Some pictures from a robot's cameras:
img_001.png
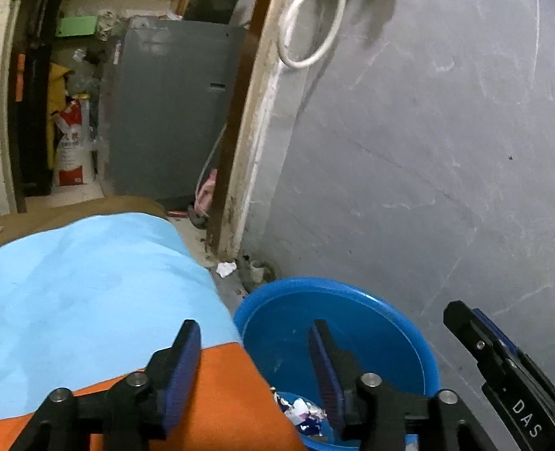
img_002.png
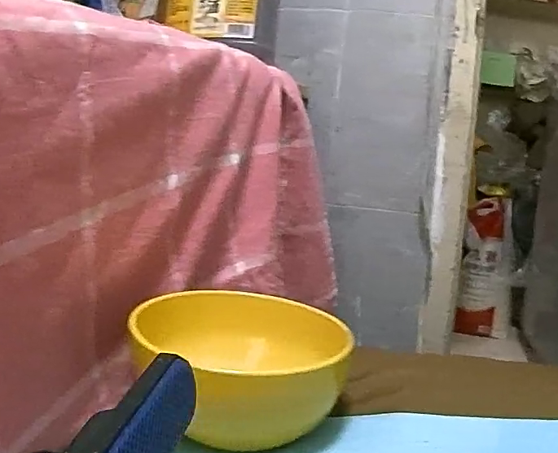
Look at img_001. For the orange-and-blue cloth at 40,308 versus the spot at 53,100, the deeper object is the spot at 53,100.
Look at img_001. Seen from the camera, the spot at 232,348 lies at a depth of 133 millimetres.
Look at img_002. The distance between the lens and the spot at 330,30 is 707 millimetres.
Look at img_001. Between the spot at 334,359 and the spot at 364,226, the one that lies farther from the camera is the spot at 364,226.
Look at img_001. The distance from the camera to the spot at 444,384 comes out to 484 millimetres.
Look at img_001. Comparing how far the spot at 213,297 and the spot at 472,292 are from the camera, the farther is the spot at 472,292.
